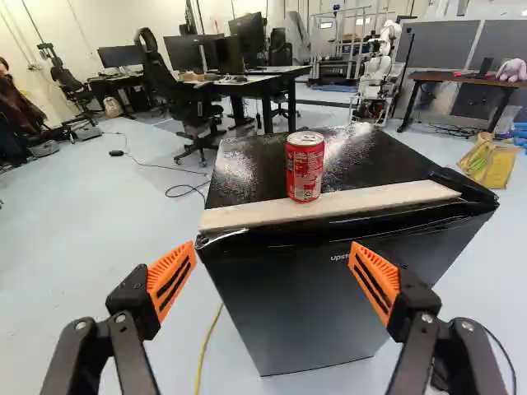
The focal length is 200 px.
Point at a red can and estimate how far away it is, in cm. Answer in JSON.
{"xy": [305, 146], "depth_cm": 26.8}
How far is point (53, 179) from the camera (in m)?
2.260
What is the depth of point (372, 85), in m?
2.511
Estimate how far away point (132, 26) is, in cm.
428.5
